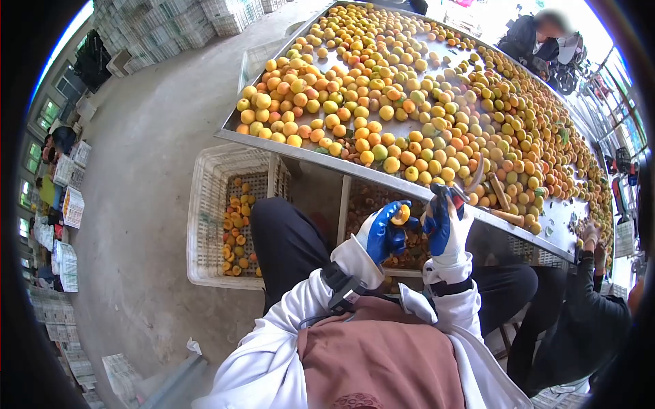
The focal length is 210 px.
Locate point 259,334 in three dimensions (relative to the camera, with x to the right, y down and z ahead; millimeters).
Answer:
(-124, 213, 275)

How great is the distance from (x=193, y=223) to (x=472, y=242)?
1.349 meters

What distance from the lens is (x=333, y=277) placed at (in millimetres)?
349

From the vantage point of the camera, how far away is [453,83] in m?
0.576

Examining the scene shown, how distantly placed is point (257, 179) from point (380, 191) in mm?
574

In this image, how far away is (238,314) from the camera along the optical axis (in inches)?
30.96

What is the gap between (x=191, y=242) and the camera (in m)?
0.624

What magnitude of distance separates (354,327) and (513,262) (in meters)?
0.895

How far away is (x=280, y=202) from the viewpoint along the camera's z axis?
0.425 metres

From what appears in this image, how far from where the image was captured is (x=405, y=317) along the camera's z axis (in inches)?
14.09

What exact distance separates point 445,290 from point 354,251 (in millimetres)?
186

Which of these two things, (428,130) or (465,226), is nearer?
(465,226)

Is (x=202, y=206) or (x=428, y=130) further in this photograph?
(x=202, y=206)

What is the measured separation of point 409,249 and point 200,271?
0.779 metres

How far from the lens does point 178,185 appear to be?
3.060 feet

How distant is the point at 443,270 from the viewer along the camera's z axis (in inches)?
12.44

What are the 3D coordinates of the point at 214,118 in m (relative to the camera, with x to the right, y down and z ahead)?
(-0.748, -0.528, 1.056)

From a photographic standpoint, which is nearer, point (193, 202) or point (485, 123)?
point (485, 123)

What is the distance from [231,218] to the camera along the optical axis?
0.875m

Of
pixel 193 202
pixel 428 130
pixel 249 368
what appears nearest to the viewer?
pixel 249 368

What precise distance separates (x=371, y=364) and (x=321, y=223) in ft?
2.375

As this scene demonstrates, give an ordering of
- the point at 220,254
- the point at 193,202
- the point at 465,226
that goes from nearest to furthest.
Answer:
the point at 465,226, the point at 193,202, the point at 220,254

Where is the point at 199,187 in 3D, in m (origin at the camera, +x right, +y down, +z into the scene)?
(-0.534, -0.066, 0.696)
